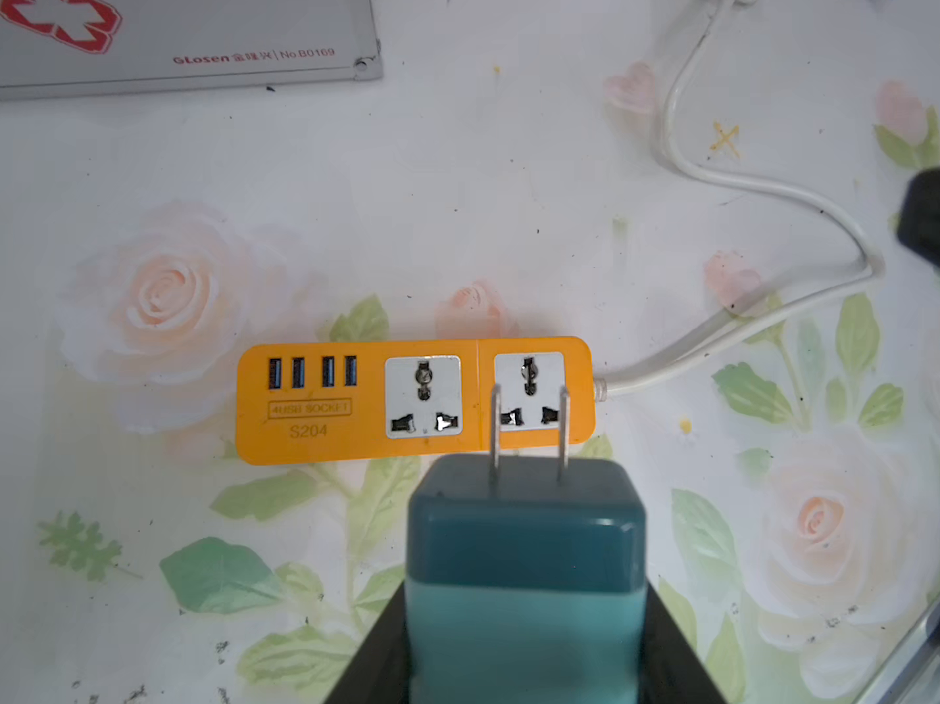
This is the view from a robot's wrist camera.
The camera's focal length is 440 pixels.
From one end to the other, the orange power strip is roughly 15.9 cm.
